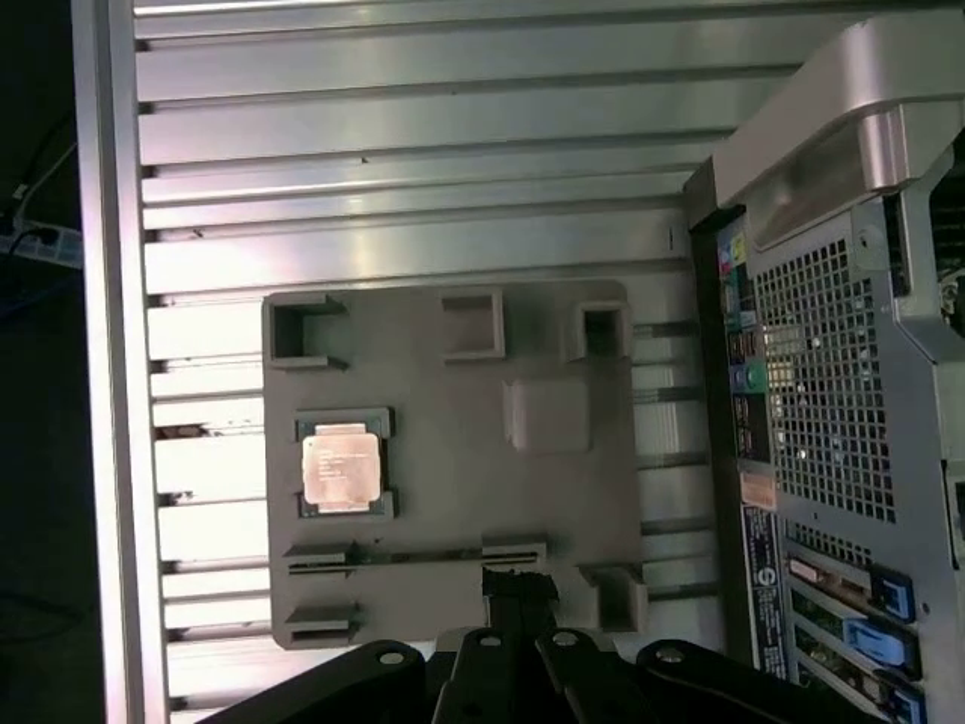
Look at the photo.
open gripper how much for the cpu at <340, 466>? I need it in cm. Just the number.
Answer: 4.4
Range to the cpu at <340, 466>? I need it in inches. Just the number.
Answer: 13.2
